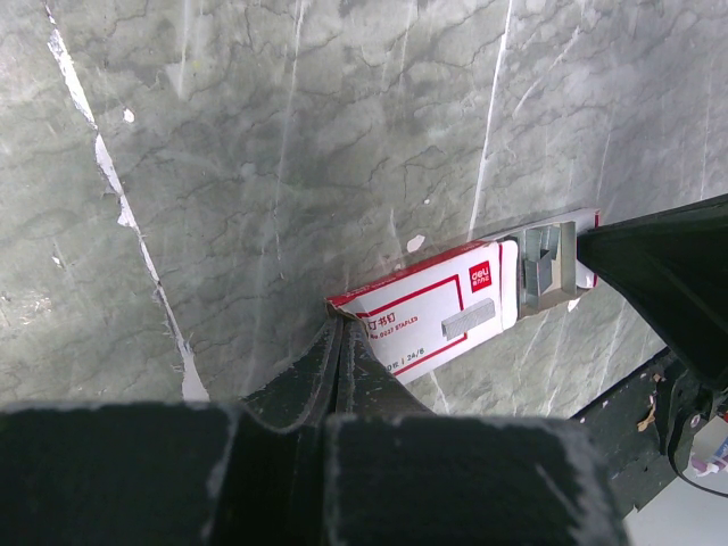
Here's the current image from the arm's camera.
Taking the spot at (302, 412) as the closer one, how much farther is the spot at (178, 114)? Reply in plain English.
38 millimeters farther.
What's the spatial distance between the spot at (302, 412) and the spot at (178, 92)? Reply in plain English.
Around 86 millimeters.
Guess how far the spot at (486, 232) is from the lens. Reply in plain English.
Close to 178 millimeters.
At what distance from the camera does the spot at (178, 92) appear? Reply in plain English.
Its depth is about 111 millimeters.
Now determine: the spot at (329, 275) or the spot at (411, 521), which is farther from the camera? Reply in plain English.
The spot at (329, 275).
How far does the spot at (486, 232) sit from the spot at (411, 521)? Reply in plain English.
approx 159 millimeters
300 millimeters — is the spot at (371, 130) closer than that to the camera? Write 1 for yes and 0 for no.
1
